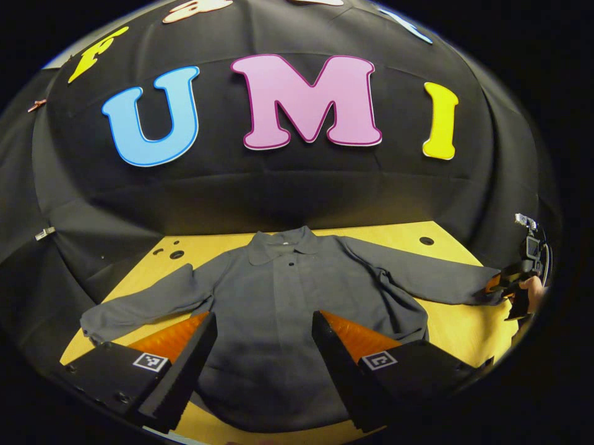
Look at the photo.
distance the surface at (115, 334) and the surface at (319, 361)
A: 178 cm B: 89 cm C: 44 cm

C: 44 cm

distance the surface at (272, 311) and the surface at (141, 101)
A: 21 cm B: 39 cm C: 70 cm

C: 70 cm

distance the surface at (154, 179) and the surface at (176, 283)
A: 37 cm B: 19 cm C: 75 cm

A: 37 cm

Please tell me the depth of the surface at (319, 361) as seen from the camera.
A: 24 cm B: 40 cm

A: 24 cm

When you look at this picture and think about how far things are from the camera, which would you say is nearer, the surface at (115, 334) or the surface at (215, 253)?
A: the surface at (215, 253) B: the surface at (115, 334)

B: the surface at (115, 334)

